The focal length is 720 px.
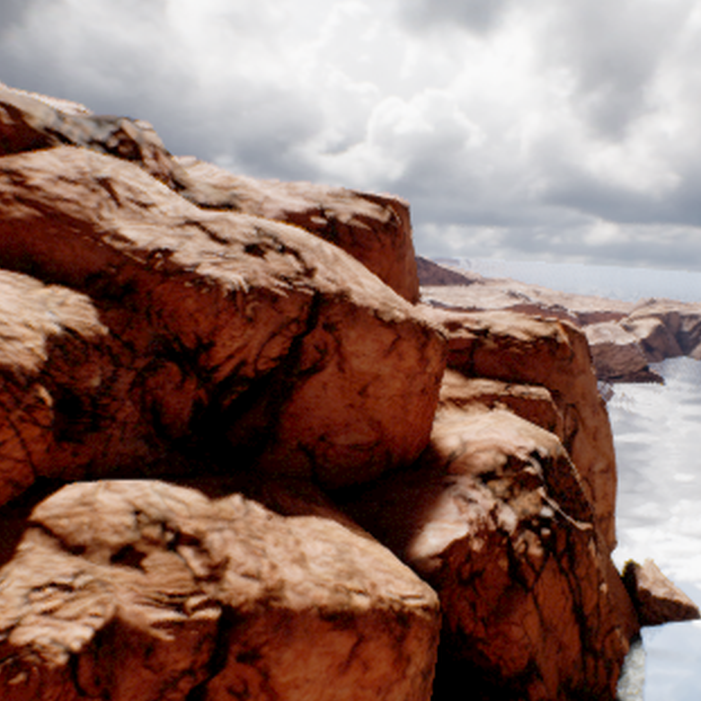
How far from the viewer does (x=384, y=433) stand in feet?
119

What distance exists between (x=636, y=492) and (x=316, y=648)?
190 feet

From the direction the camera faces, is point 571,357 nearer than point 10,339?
No

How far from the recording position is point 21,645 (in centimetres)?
1984

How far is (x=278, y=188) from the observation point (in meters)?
44.3

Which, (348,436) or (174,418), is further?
(348,436)

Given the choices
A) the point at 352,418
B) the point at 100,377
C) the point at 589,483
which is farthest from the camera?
the point at 589,483

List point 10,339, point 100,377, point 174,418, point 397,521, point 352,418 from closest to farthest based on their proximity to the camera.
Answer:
point 10,339
point 100,377
point 174,418
point 397,521
point 352,418

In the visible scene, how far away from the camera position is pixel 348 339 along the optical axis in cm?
3499

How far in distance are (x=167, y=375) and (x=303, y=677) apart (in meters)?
13.2

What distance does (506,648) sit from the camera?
98.3 feet

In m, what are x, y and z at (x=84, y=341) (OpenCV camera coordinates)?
(-9.41, -0.22, 28.09)

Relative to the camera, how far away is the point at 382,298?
37091 millimetres

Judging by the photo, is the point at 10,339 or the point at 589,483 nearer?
the point at 10,339

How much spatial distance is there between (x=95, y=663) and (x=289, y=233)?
2220cm

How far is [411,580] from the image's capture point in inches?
1065

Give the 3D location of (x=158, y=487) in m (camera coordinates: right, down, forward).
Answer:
(-6.32, 4.75, 25.58)

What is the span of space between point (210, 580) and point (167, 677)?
3.07 metres

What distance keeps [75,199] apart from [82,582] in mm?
17256

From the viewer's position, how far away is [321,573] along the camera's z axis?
82.5ft

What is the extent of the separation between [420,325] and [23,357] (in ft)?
61.4

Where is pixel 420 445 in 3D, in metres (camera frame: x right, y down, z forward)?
(3.91, 5.17, 38.54)

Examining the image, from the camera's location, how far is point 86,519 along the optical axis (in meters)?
23.6
